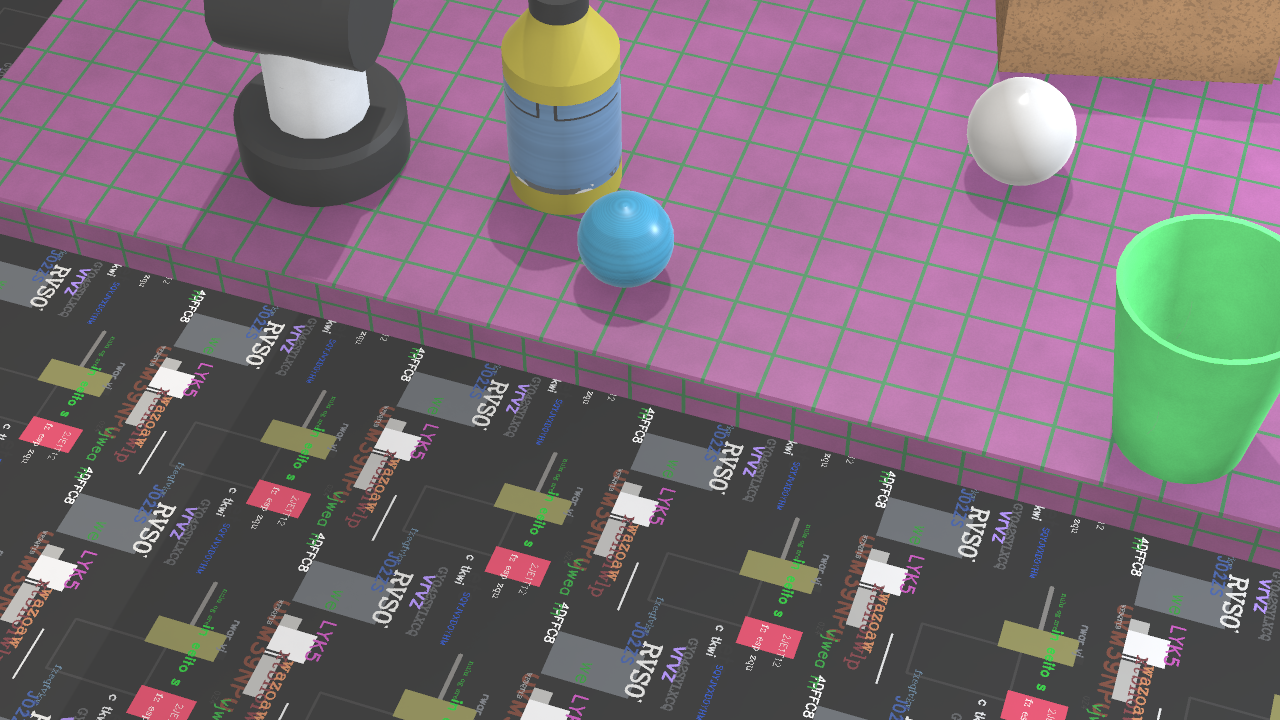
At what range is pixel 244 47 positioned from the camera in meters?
1.126

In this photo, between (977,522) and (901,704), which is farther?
(977,522)

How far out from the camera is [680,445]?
6.187 feet

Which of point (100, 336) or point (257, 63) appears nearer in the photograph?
point (257, 63)

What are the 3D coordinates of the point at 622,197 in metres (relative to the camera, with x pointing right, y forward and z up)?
(-0.009, 1.121, 0.081)

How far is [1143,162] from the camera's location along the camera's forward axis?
1.204m

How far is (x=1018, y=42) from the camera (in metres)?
1.233

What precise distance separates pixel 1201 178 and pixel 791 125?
8.68 inches

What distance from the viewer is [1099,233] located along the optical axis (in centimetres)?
117.0

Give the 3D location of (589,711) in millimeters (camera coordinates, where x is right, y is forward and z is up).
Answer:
(-39, 1717, -269)

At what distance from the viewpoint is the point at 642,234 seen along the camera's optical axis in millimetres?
1112

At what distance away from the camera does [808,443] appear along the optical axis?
1.113m

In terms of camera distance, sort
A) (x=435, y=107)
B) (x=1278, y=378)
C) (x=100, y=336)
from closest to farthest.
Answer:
(x=1278, y=378), (x=435, y=107), (x=100, y=336)

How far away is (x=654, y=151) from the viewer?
3.974 ft

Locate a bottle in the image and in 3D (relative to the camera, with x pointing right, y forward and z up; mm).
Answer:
(562, 106), at (-39, 1122, 127)

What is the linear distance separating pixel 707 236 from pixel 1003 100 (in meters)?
0.168

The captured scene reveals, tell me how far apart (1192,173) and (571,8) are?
0.351 metres

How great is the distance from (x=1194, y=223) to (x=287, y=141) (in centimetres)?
46.1

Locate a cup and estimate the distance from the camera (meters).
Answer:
[1204,312], 1.069 meters
